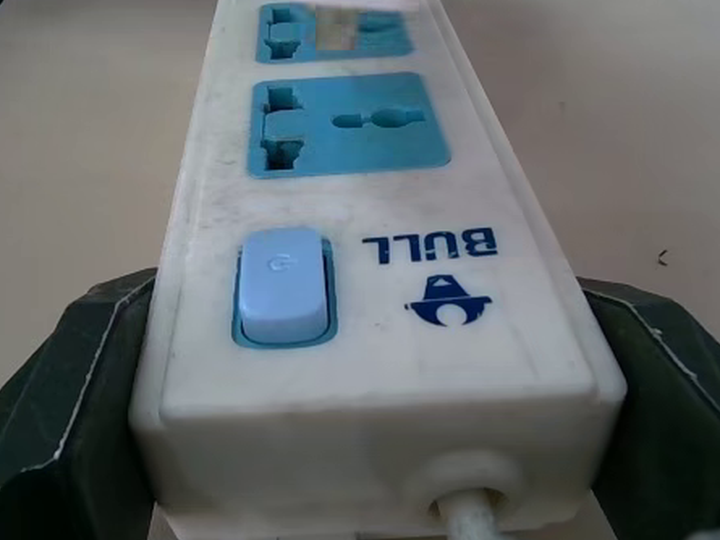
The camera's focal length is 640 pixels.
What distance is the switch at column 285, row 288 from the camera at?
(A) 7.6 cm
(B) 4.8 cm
A
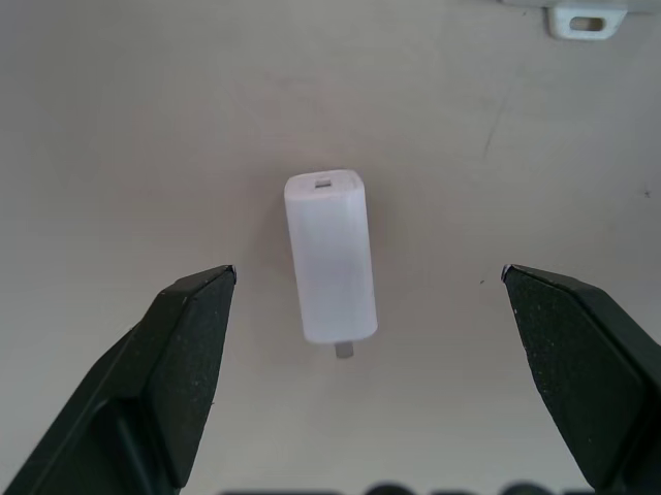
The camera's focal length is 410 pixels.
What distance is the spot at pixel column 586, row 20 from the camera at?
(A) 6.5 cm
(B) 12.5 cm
B
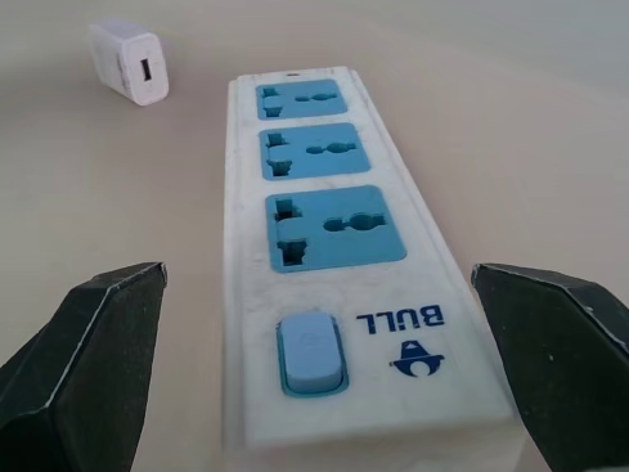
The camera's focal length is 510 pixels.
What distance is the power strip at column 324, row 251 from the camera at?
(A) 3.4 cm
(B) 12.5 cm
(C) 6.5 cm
B
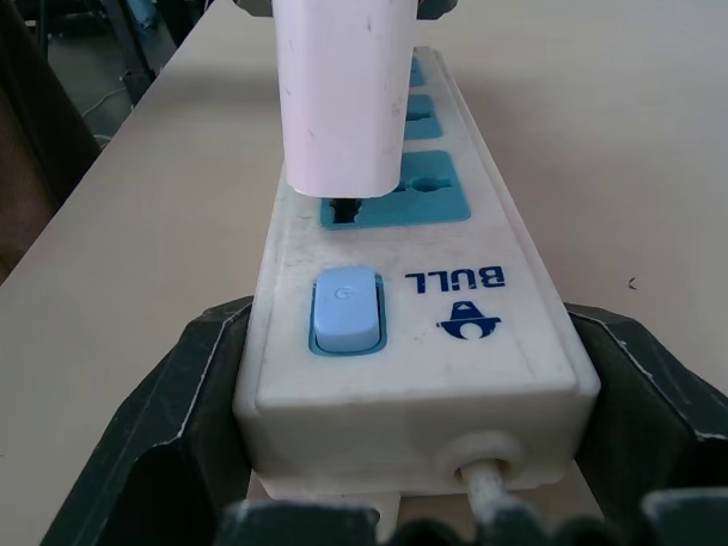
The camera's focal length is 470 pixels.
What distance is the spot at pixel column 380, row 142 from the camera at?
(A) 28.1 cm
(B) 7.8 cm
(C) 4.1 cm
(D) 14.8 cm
B
